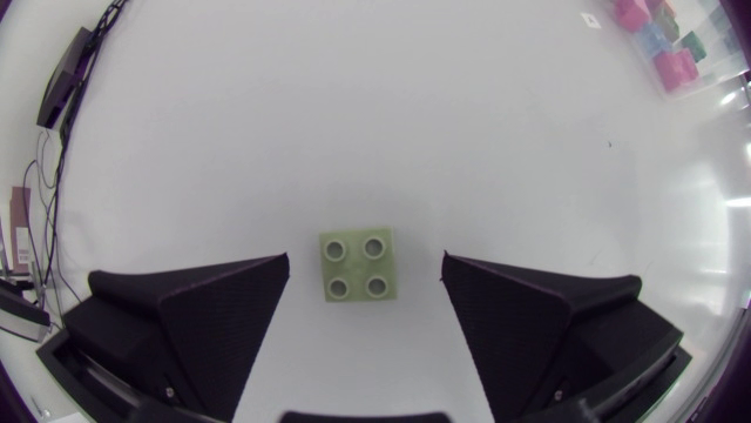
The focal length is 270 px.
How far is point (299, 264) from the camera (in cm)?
13.0
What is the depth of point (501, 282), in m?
0.064
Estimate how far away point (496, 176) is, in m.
0.120
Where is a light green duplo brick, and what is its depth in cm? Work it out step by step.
Position in the image: (358, 268)
Edge pixels: (321, 268), (393, 263)
Apparent size = √((393 − 321)² + (268 − 263)²) = 72 px
True size ≈ 2.9 cm
Depth = focal length × true size ÷ apparent size = 270 × 2.9 ÷ 72 = 10.9 cm
